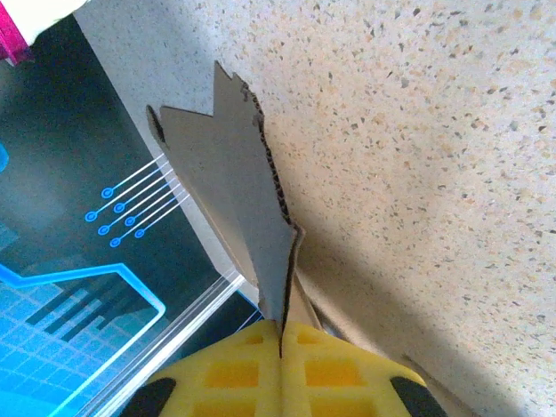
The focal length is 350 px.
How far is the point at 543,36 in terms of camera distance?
10.0 centimetres

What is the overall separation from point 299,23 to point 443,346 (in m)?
0.249

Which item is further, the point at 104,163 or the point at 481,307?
the point at 104,163

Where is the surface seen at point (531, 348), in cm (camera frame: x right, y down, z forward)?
(14.3, 7.9, 19.3)

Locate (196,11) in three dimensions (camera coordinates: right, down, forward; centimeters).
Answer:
(-4.9, -11.9, 20.9)

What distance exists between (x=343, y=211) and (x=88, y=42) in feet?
1.158

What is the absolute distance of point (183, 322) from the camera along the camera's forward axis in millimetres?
809

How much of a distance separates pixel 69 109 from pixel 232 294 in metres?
0.578

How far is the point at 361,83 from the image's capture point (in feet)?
0.514

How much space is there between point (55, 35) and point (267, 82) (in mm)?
301

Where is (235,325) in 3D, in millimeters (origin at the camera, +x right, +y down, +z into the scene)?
(-101, 279, 822)

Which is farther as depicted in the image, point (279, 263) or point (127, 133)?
point (127, 133)

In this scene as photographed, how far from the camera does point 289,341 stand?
77mm

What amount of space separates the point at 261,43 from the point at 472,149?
0.390ft

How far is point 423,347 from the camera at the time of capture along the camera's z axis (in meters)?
0.294

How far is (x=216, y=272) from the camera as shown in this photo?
838 mm

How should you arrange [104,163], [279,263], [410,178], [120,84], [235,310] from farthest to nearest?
[235,310] → [104,163] → [120,84] → [410,178] → [279,263]

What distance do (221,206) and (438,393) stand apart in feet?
0.997

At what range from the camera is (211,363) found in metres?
0.070

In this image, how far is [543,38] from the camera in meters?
0.100

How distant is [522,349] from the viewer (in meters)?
0.200

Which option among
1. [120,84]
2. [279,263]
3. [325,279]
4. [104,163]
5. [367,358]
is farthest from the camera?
[104,163]

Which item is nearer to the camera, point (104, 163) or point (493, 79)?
point (493, 79)
